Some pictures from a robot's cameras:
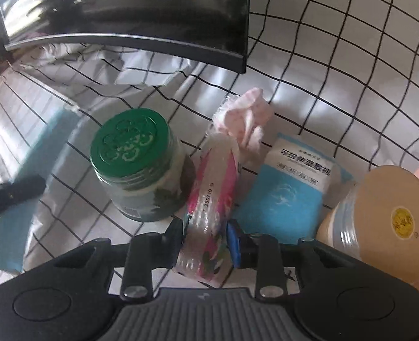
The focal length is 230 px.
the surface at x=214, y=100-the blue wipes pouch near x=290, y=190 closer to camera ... blue wipes pouch near x=290, y=190
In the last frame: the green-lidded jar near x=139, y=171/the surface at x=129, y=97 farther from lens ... surface at x=129, y=97
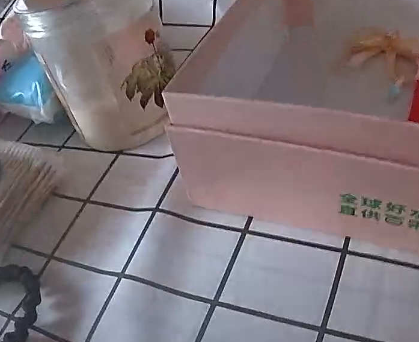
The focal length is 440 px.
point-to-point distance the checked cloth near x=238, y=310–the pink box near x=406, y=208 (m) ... 0.080
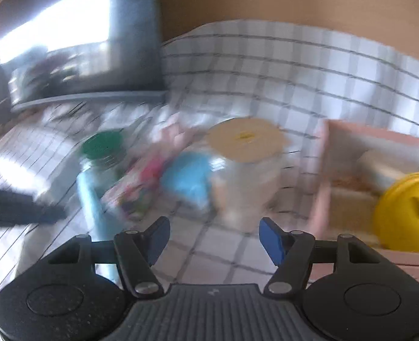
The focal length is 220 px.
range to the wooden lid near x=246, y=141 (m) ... 0.191
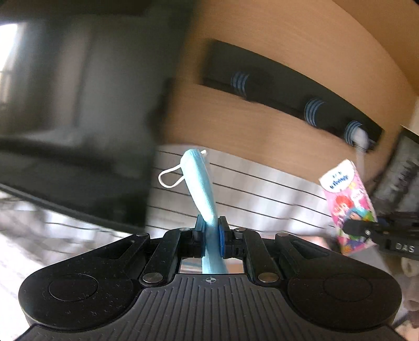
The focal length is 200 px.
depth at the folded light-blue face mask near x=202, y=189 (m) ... 0.123
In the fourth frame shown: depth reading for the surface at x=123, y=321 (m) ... 0.039
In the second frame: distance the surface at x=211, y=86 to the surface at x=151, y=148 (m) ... 0.064
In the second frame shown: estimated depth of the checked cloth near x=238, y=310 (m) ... 0.178
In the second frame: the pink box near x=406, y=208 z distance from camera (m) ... 0.164
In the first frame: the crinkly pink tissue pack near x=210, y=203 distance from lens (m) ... 0.158
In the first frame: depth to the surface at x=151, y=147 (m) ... 0.154
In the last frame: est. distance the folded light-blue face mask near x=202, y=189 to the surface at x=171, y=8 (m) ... 0.207
